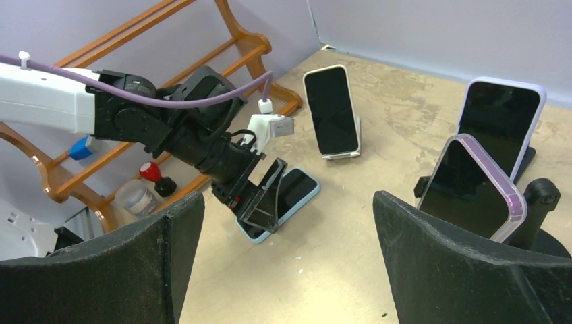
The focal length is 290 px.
If you use the white-cased phone at pixel (x=330, y=111) as a reference, is the purple-cased phone at pixel (x=472, y=185) on the left or the right in the photo?
=> right
Horizontally, relative to the white phone stand at pixel (x=342, y=156), is the purple-cased phone at pixel (x=472, y=185) left or right in the picture?
=> right
which direction should the gripper slide sideways so it gets closer to the black stand at pixel (x=543, y=196)?
=> right
In this photo, would you say the white-cased phone at pixel (x=330, y=111) is down or up from the purple-cased phone at pixel (x=472, y=185)?
=> up
Depth relative to the camera, the black stand at pixel (x=543, y=196) vs the white phone stand at pixel (x=342, y=156): closer or farther?
=> closer
